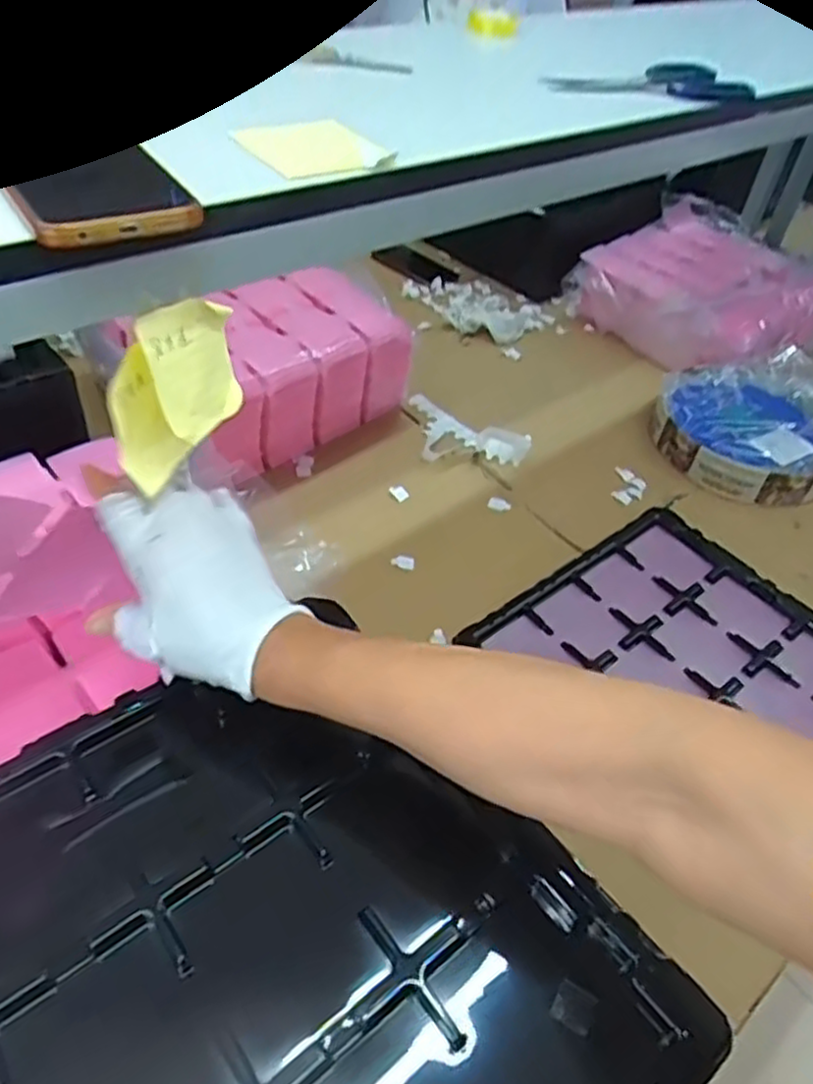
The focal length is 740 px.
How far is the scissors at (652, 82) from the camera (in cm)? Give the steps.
Opposite edges: (541, 78), (755, 93)
Actual span parallel to the image plane ≈ 16.3 cm
Span in the image = √((755 − 541)² + (93 − 78)²) = 215 px
Depth = focal length × actual span ÷ span in the image = 740 × 16.3 ÷ 215 = 56.1 cm
